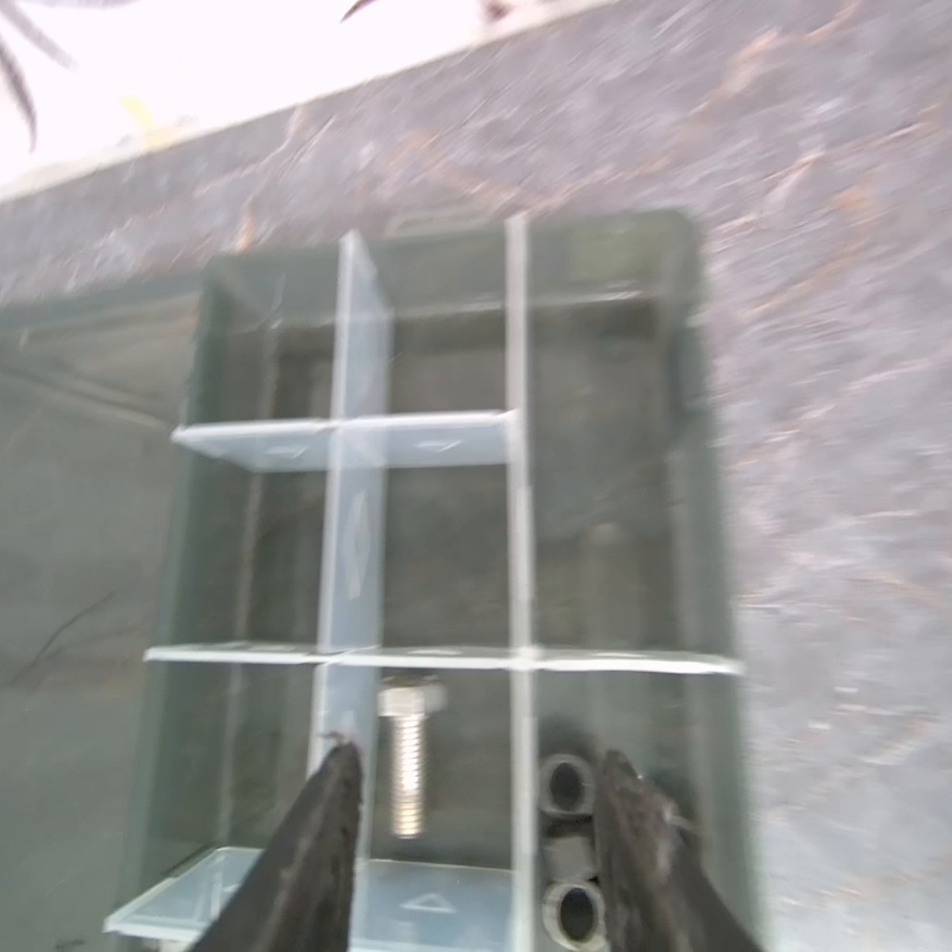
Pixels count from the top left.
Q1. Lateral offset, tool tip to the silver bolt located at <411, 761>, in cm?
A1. Best guess: 2.2 centimetres to the left.

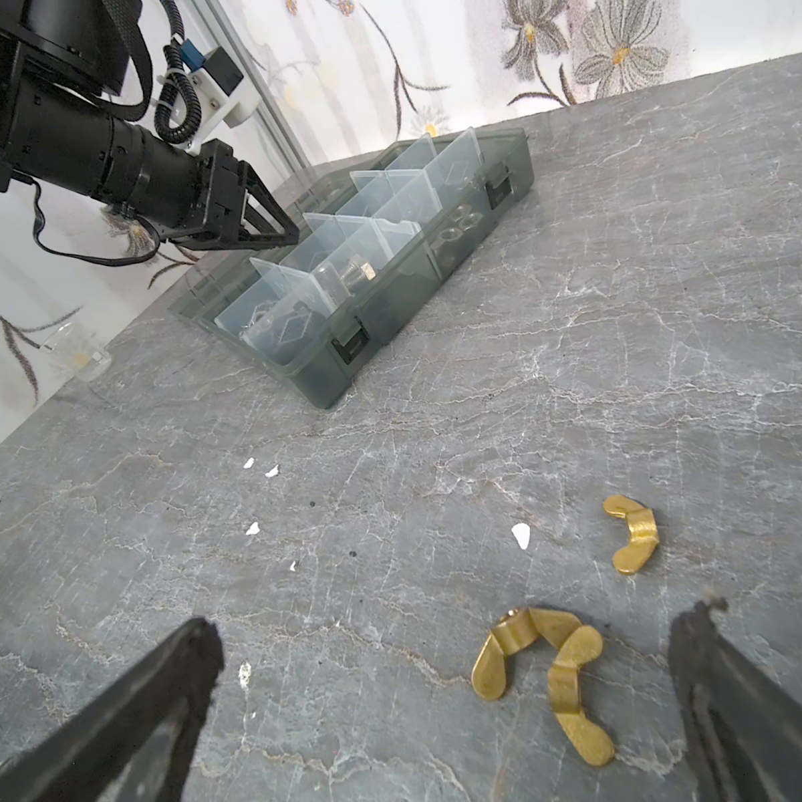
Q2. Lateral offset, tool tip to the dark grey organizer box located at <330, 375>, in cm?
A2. Best guess: 7.9 centimetres to the left.

